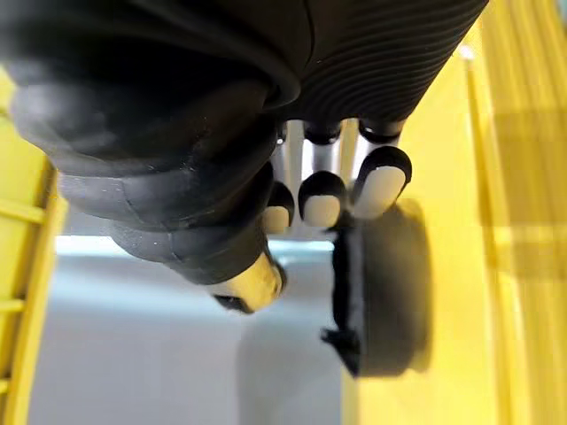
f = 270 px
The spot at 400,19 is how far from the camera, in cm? 6.0
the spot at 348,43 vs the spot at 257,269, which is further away spot at 257,269
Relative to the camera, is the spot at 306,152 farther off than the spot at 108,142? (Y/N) Y
